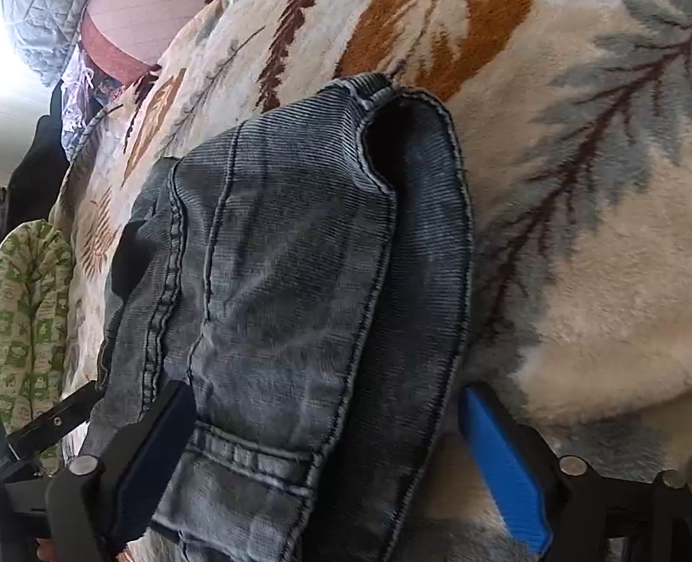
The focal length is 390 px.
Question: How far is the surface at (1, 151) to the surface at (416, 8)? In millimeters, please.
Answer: I get 1425 millimeters.

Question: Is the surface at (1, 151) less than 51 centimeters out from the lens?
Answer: Nope.

